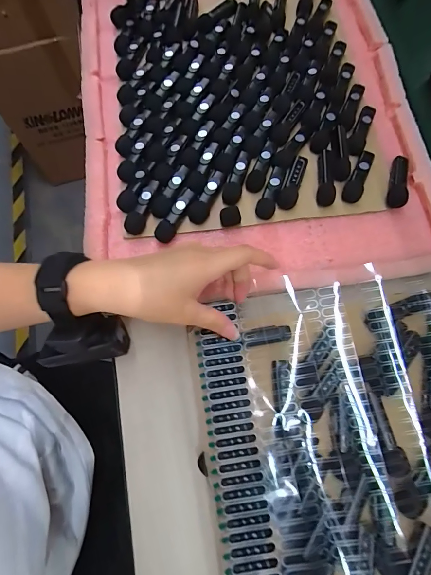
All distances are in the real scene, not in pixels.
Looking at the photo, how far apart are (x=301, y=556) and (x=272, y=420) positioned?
0.298 ft

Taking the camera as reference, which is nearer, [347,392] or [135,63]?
[347,392]

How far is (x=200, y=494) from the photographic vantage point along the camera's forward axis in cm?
27.7

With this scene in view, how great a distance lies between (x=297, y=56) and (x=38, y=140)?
964mm

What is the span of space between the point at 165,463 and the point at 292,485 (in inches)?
4.31

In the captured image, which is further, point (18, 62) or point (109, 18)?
point (18, 62)

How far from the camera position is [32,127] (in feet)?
3.271

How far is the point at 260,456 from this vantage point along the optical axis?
0.253 m

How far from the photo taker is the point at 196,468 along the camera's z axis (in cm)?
28.1

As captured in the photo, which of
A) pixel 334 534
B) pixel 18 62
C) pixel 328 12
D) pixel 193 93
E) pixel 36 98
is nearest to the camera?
pixel 334 534

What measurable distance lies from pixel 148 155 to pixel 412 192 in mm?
289

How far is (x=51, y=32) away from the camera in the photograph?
2.600 ft

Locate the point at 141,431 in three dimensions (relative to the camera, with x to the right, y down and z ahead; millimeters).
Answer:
(-68, 132, 298)

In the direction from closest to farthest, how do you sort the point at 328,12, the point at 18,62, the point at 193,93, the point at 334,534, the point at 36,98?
1. the point at 334,534
2. the point at 193,93
3. the point at 328,12
4. the point at 18,62
5. the point at 36,98

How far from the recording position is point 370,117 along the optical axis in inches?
14.52

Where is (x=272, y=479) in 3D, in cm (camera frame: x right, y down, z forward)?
(4.3, 14.6, 24.6)

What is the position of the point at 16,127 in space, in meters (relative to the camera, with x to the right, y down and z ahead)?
(-0.619, -0.497, 1.010)

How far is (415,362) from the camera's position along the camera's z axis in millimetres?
275

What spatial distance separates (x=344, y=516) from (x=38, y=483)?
251 mm

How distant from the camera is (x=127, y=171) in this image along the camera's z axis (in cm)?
34.9

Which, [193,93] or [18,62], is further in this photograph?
[18,62]

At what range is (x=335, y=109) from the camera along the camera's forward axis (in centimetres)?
37.2

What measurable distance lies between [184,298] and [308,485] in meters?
0.170
